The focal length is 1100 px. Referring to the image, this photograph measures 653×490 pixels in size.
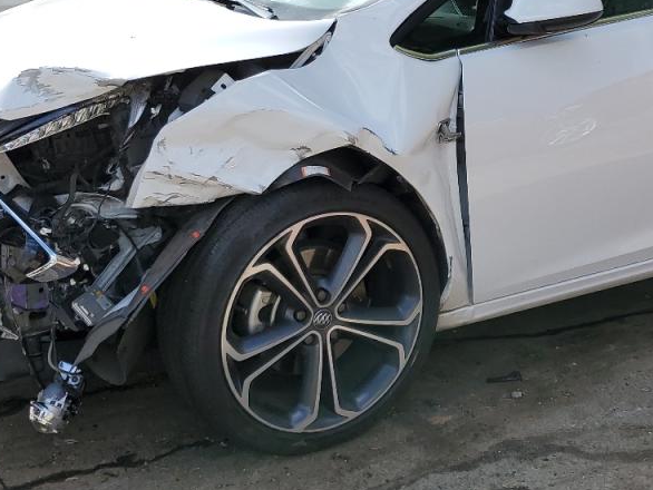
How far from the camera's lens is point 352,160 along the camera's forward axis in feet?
9.88

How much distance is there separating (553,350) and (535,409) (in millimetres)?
434

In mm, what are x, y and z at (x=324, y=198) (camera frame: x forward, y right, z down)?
(2937, -2, -124)

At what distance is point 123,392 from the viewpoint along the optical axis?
142 inches

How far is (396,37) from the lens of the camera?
120 inches

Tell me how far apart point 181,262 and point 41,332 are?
15.1 inches

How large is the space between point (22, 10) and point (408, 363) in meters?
1.73

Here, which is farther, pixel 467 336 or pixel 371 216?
pixel 467 336

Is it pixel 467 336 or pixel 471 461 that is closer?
pixel 471 461

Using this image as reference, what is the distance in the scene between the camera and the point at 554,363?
367 centimetres

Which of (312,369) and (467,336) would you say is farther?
(467,336)

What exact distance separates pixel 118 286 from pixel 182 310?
0.17 metres

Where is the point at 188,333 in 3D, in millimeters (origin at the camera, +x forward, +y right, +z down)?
(2884, -345, 223)

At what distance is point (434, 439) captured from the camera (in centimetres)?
324

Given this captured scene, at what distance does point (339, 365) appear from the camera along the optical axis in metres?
3.32

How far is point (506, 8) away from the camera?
10.5 ft

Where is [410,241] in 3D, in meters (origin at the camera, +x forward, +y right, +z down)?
(3.09, 0.24, -0.01)

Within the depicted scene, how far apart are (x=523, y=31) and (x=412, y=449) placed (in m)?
1.24

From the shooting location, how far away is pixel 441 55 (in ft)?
10.1

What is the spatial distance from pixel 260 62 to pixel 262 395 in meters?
0.94

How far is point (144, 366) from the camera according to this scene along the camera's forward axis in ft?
10.7
